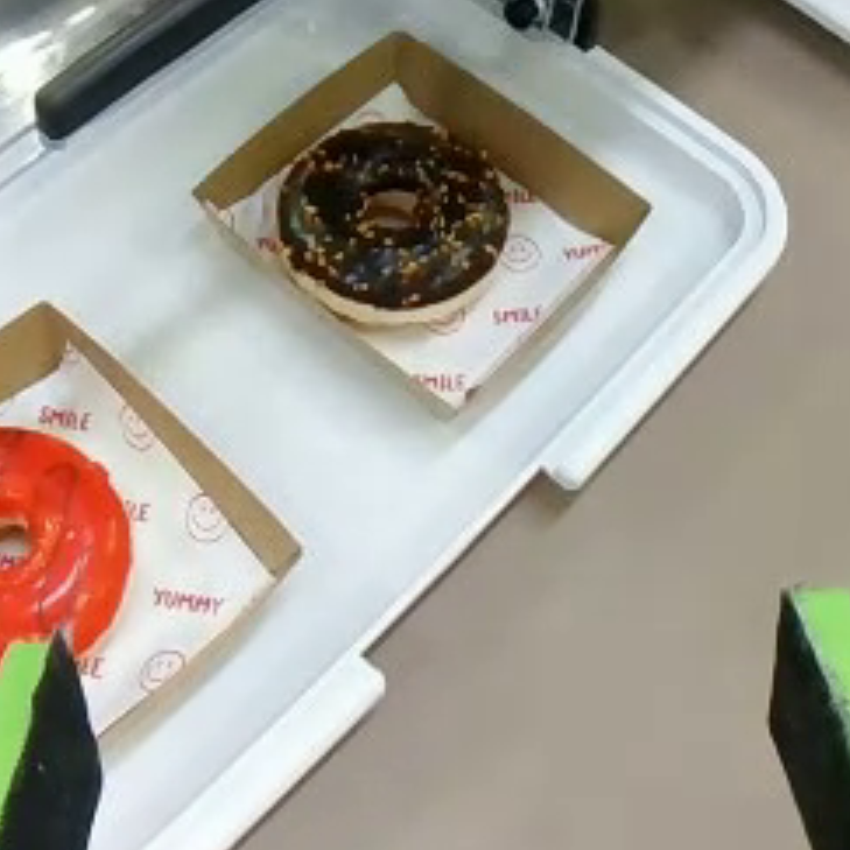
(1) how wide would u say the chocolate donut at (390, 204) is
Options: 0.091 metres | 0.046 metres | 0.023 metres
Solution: 0.091 metres
